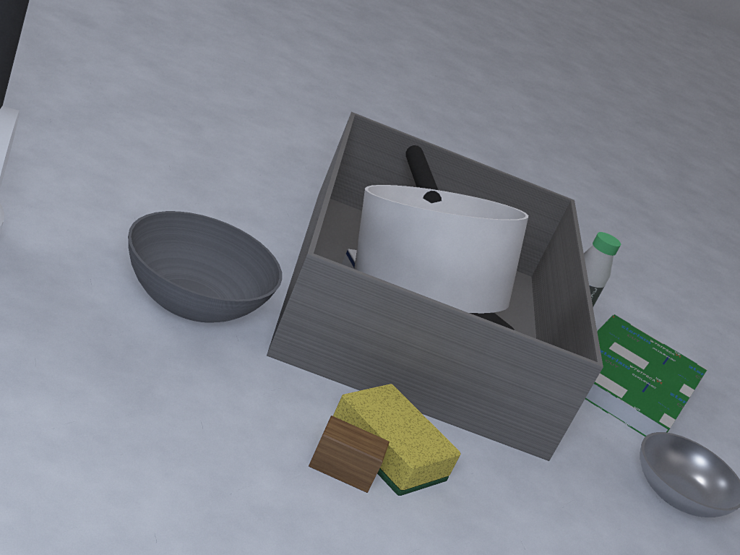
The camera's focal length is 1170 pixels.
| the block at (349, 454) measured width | 56 mm |
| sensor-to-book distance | 1335 mm |
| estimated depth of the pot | 1121 mm |
